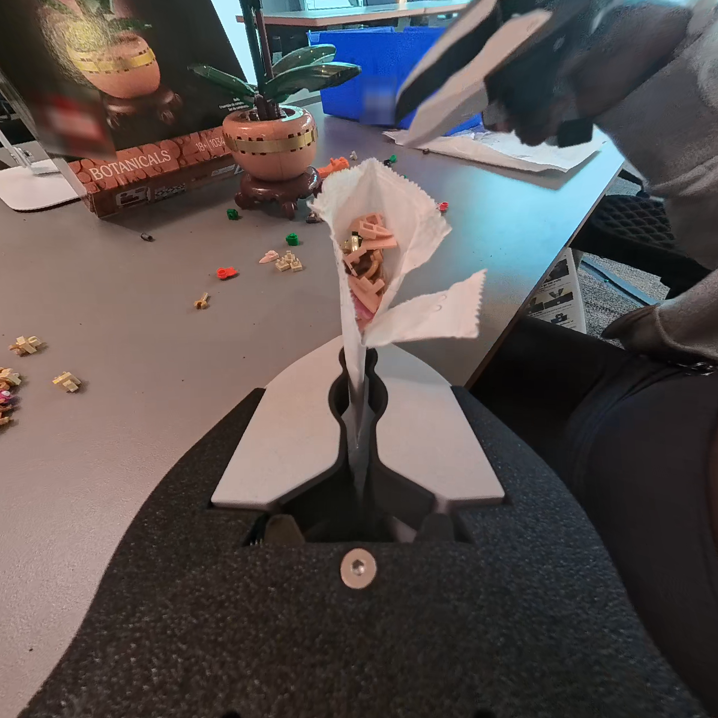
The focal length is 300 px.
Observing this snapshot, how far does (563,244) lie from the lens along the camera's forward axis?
0.827 feet

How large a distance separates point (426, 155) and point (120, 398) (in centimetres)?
43.8

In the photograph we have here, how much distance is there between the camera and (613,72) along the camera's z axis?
0.199 metres

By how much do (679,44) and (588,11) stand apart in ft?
0.302

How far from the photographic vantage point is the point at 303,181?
285 millimetres

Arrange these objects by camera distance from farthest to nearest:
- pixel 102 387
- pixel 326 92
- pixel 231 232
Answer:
pixel 326 92 > pixel 231 232 > pixel 102 387

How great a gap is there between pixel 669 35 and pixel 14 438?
17.07 inches

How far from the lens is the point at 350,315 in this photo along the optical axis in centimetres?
9.7

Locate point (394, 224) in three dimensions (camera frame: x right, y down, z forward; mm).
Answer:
(15, -57, 128)

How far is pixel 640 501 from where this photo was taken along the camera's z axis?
0.185m

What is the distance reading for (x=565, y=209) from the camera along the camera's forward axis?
29.2 cm

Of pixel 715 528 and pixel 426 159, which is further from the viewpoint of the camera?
pixel 426 159

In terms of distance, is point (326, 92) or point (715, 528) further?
point (326, 92)

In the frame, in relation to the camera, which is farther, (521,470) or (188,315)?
(188,315)

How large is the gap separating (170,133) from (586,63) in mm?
335

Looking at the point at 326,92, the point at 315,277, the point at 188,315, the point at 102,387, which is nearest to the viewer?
the point at 102,387

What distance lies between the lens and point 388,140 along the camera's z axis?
1.482ft

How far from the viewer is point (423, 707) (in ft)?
0.121

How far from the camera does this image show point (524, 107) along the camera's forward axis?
0.652 feet

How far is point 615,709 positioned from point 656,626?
0.660 ft

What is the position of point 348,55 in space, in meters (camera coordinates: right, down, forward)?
(-0.016, -0.457, 0.453)

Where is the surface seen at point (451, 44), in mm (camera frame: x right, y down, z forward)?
(61, -207, 198)
